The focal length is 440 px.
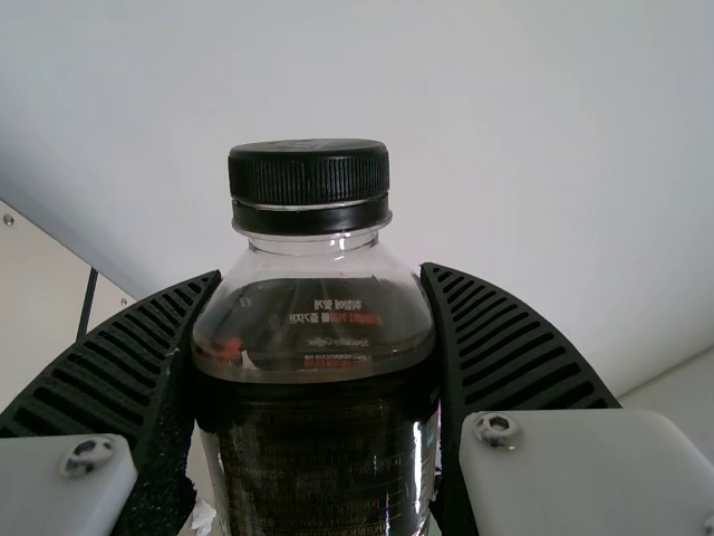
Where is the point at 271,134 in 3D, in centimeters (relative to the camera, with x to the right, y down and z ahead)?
(-11.2, -16.5, 56.7)

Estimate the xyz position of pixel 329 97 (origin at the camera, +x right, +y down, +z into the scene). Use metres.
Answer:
(-0.034, -0.203, 0.540)

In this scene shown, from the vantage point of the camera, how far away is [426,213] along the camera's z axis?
2.280 feet

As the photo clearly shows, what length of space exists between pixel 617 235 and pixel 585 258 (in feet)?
0.231

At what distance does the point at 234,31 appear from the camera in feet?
1.538

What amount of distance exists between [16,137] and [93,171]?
8.8cm

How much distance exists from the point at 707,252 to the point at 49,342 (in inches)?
45.58

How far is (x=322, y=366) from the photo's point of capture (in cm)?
8.5

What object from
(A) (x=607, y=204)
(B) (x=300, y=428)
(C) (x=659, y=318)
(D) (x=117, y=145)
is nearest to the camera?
(B) (x=300, y=428)

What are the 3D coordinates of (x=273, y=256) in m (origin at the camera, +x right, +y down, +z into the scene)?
(-0.019, -0.001, 0.101)

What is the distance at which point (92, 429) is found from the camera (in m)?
0.075

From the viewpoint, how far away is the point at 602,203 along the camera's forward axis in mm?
730

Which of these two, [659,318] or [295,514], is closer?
[295,514]

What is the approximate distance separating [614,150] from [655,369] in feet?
3.022

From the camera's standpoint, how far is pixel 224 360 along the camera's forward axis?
0.088 meters

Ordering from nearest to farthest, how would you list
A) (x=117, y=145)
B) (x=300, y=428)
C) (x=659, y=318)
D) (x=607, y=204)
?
(x=300, y=428), (x=117, y=145), (x=607, y=204), (x=659, y=318)

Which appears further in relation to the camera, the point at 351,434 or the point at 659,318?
the point at 659,318

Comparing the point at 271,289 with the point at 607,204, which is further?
the point at 607,204

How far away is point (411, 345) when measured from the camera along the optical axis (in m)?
0.091

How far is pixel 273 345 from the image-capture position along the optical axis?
88 mm

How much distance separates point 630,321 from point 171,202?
103.0 cm

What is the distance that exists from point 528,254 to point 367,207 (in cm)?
77.0

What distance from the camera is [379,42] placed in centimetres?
50.0
